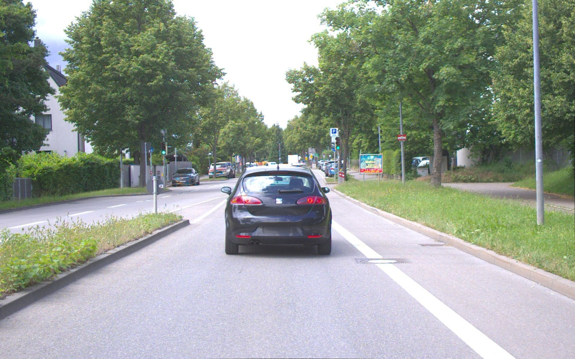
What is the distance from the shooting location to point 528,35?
129ft

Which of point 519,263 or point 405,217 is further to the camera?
point 405,217

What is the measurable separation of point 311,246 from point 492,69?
27380 millimetres

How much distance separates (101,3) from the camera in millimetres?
58877

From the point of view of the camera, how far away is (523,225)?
20167mm

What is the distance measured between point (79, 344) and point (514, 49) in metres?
33.9

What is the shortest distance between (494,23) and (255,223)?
1215 inches

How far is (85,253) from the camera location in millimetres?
13396

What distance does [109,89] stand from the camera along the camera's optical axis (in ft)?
188

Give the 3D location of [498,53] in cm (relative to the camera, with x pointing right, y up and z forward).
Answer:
(886, 506, 4272)

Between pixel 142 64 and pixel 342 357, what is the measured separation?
48673 millimetres

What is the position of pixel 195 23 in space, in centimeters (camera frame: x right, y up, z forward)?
(-548, 920, 6237)

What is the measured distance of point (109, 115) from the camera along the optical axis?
191 feet

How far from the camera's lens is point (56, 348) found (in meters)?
8.56

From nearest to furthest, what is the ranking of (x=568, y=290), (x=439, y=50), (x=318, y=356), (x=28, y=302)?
(x=318, y=356) → (x=28, y=302) → (x=568, y=290) → (x=439, y=50)

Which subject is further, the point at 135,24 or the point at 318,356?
the point at 135,24

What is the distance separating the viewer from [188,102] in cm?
5765

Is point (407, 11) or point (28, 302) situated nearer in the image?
point (28, 302)

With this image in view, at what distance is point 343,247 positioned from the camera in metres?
18.5

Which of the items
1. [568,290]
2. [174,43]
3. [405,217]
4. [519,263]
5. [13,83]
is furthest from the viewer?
[174,43]

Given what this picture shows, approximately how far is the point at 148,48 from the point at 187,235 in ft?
121

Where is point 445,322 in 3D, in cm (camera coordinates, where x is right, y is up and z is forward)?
(154, -141, 988)

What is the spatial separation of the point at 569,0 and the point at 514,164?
88.0 ft
